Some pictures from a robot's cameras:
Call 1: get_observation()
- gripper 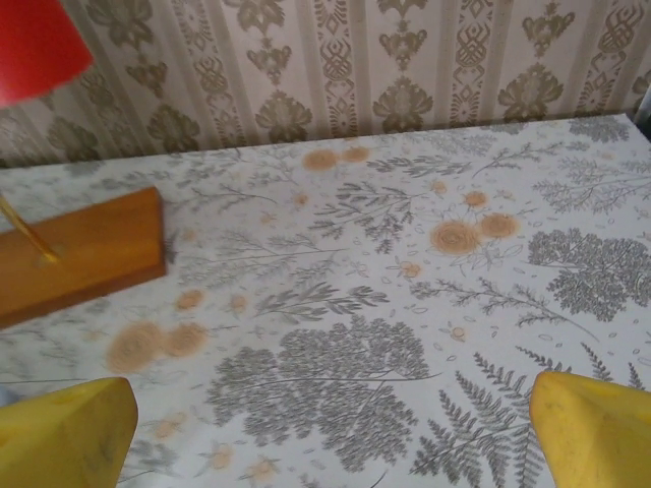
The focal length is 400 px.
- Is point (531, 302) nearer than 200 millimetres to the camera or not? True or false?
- false
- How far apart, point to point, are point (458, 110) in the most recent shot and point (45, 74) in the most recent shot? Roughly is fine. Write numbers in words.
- three hundred ninety-eight millimetres
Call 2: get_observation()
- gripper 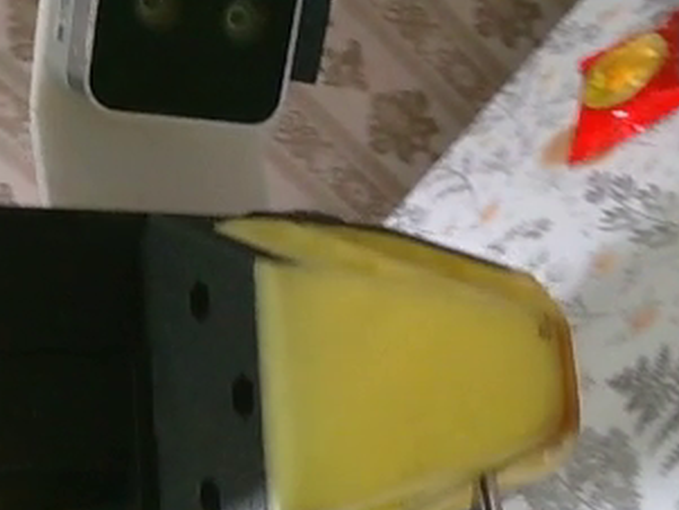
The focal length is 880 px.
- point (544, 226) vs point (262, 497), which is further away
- point (544, 226)
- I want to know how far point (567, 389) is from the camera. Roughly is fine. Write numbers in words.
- one hundred seven millimetres
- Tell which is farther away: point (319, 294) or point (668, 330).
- point (668, 330)
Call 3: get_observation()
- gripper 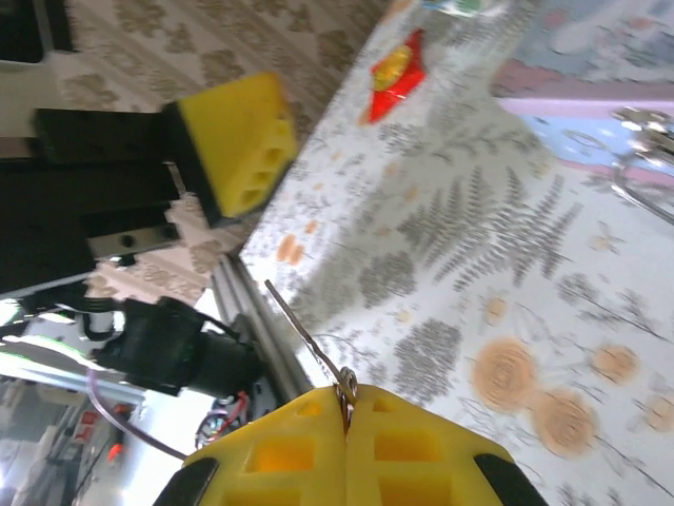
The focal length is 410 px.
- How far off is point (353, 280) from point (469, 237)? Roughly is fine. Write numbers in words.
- one hundred twenty-nine millimetres
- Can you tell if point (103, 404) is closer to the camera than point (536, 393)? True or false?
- false
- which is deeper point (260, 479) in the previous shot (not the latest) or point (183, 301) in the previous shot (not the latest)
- point (183, 301) in the previous shot (not the latest)
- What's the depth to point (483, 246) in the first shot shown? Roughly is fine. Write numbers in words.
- three hundred thirty-nine millimetres
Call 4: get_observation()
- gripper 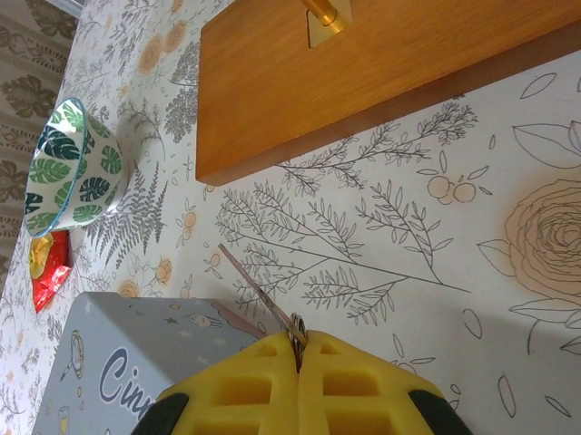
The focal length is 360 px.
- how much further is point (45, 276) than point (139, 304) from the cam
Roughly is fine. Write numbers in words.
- two hundred two millimetres
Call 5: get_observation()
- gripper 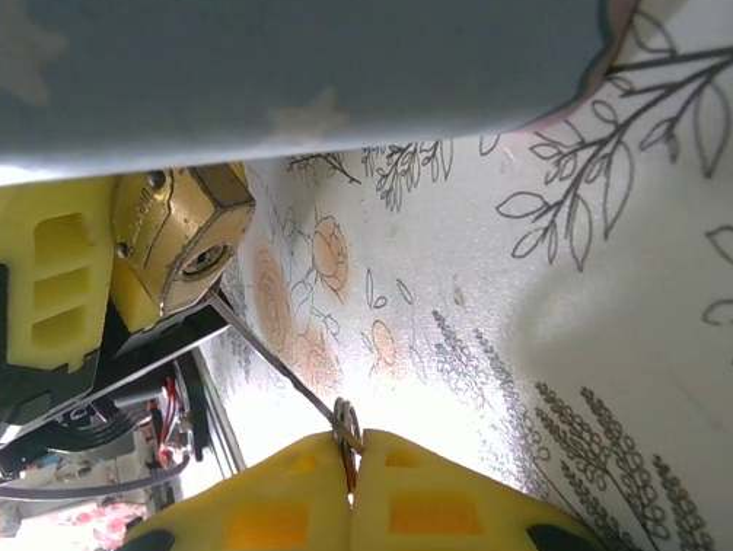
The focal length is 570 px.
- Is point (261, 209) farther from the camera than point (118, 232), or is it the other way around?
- point (261, 209)
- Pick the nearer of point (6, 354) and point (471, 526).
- point (471, 526)
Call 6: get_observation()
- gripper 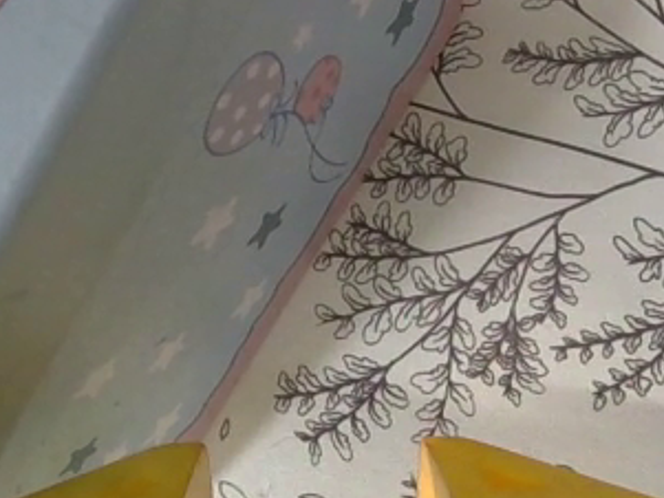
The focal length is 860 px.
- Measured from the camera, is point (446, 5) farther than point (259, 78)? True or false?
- true
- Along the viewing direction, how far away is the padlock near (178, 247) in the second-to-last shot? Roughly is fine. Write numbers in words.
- eighty-eight millimetres
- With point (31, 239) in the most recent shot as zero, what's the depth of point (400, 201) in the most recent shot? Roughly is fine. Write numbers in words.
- sixty-two millimetres
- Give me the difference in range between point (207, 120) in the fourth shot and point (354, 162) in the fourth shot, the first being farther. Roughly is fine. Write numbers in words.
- fifty-five millimetres
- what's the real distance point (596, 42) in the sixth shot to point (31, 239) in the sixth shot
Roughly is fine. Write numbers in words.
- eighty-four millimetres
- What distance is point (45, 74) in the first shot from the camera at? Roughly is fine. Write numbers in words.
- two hundred thirty-one millimetres
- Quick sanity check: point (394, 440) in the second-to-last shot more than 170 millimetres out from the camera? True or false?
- false
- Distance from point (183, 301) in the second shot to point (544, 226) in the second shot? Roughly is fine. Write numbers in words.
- four hundred twenty-six millimetres
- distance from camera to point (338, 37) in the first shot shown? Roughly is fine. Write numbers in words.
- four hundred eight millimetres
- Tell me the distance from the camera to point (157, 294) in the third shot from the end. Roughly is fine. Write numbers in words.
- two hundred sixty millimetres
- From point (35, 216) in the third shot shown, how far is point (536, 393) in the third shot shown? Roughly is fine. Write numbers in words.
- two hundred forty-one millimetres
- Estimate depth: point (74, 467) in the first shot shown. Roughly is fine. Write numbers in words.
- seventy-two millimetres
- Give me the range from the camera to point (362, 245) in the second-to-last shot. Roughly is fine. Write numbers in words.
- one hundred six millimetres
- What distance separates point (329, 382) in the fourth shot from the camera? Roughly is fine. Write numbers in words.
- sixty-nine millimetres
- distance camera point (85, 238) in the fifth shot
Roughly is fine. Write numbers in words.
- ninety-five millimetres
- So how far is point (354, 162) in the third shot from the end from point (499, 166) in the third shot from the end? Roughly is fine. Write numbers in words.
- sixty-four millimetres
